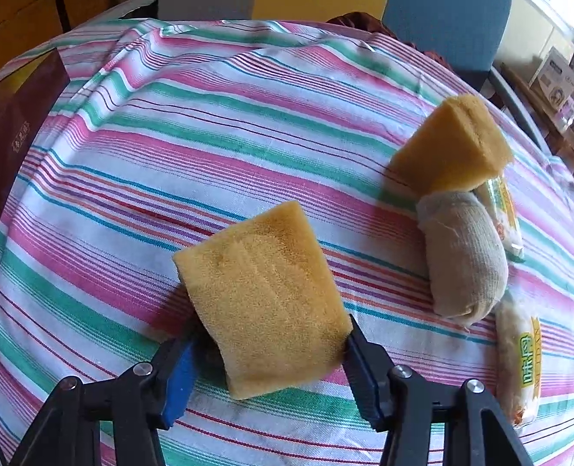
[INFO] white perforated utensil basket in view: 0
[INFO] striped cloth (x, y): (234,126)
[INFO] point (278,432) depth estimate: 9.6 cm
